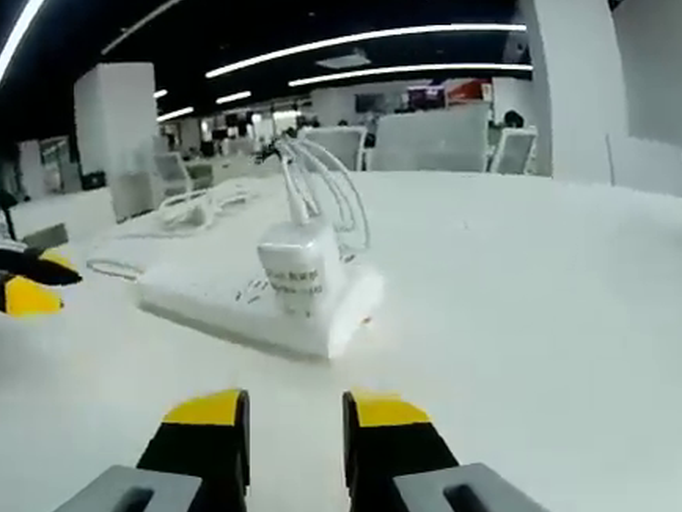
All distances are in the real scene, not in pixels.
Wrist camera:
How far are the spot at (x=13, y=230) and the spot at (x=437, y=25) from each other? Estimated: 480.1cm.
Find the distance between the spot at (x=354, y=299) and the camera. Close to 21.5cm.
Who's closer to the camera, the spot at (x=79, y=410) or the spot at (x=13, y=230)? The spot at (x=79, y=410) is closer.
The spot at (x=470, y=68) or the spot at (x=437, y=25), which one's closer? The spot at (x=437, y=25) is nearer the lens.
